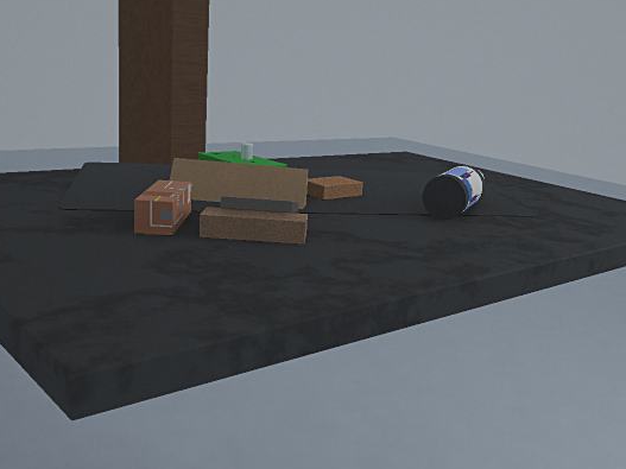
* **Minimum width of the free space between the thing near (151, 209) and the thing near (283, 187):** 6.0 cm
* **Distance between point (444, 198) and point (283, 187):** 18.5 cm
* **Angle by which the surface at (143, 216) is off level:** 90 degrees
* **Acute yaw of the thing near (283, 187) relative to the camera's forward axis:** 83 degrees
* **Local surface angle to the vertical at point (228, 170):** 34 degrees
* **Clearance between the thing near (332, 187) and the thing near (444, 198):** 9.7 cm
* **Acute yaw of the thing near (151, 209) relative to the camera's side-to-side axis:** 89 degrees
